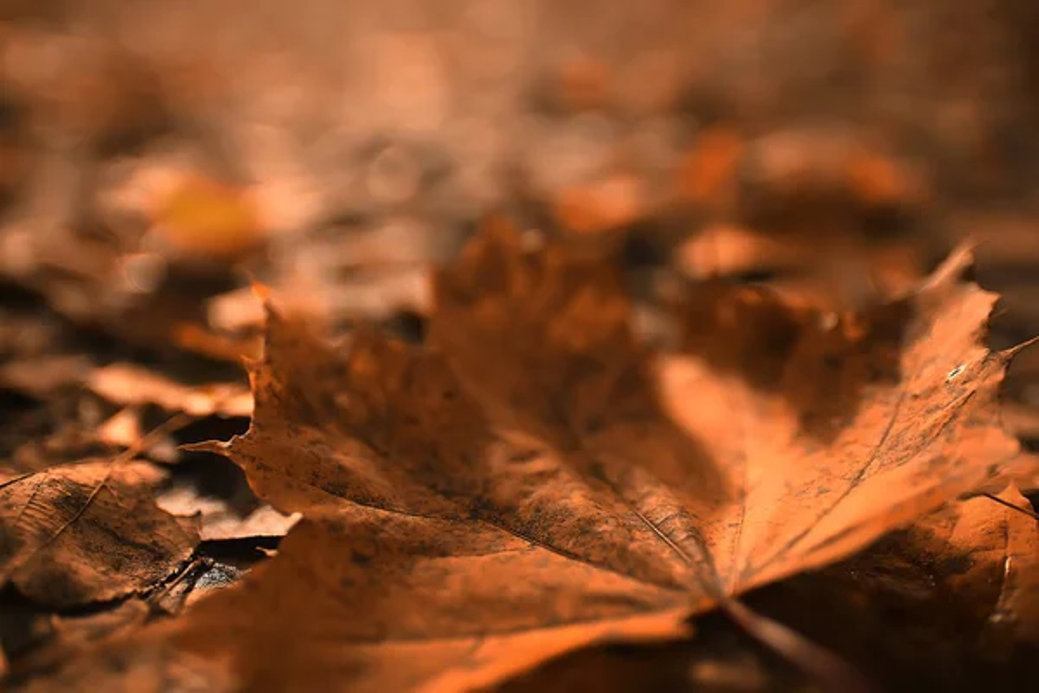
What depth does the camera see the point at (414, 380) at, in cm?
approximately 17.2 centimetres
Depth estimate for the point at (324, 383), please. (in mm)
approximately 167 millimetres
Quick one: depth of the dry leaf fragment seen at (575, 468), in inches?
approximately 6.6 inches
